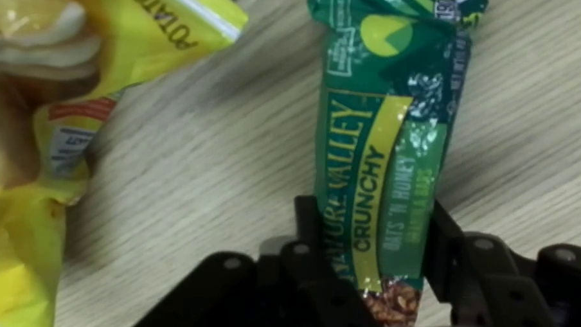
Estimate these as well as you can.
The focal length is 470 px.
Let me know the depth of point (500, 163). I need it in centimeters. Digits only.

17.4

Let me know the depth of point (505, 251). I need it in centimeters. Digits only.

12.4

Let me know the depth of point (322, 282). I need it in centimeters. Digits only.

10.3

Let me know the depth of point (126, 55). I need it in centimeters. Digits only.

12.1

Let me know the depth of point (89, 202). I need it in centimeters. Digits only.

17.9

